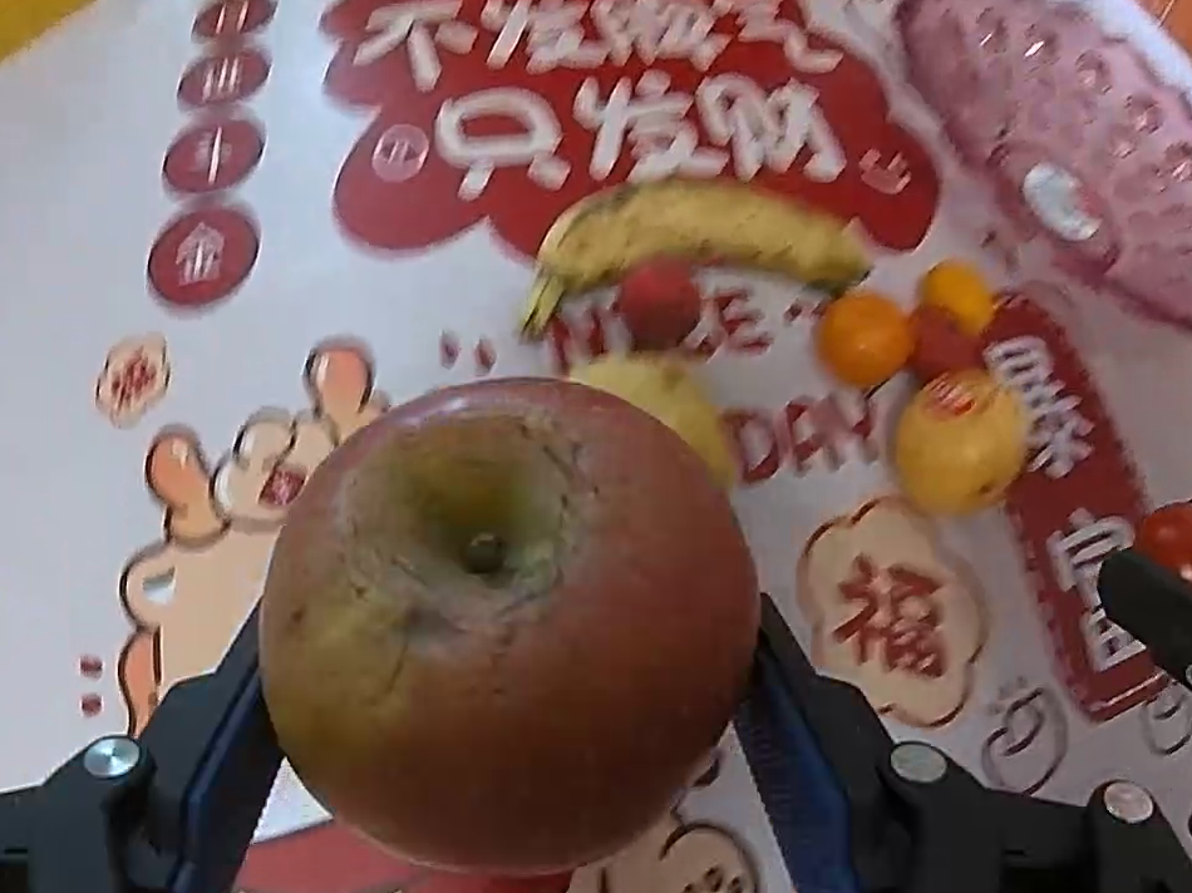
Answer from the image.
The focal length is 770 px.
Operator: Would the camera flash's light be stronger by the time it reached the apple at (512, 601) than at the small red tomato at (659, 301)?
Robot: Yes.
Operator: In pixel coordinates where y counts downward from the top row, which of the apple or the small red tomato at (659, 301) has the smaller y value?
Robot: The small red tomato.
